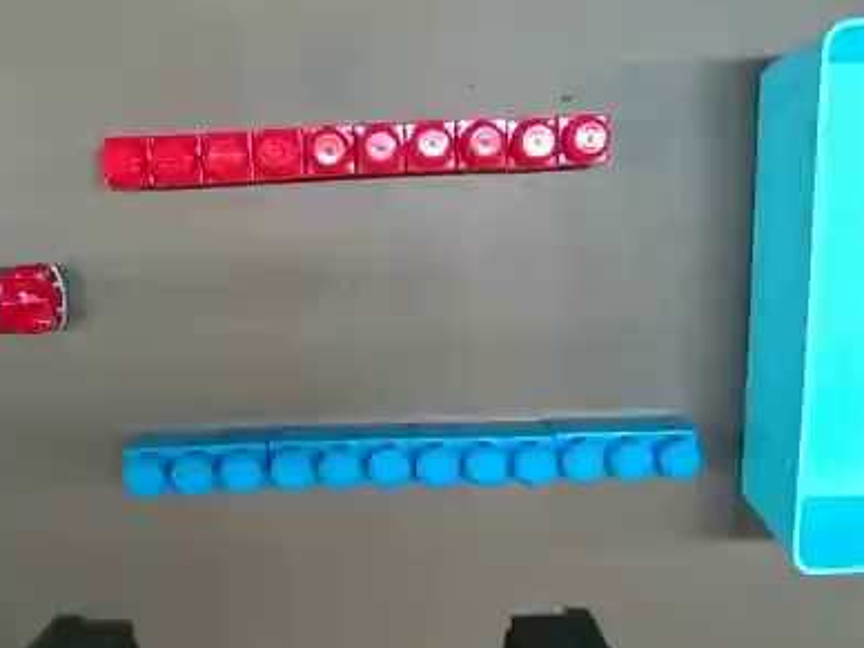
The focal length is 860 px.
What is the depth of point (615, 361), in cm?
59.3
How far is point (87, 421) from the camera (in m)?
0.599
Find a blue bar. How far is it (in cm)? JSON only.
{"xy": [408, 462], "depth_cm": 56.7}
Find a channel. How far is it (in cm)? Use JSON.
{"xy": [395, 303], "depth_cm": 58.4}
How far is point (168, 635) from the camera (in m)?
0.632
